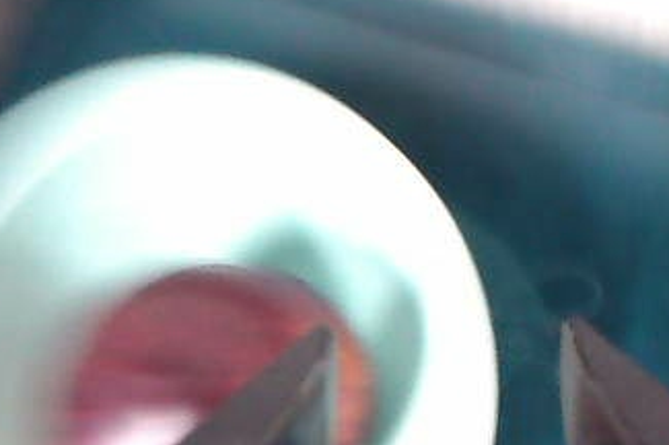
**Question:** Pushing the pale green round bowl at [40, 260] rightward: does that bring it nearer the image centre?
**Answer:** Yes

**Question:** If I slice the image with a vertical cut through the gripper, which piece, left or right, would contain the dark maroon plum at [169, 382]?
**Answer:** Left

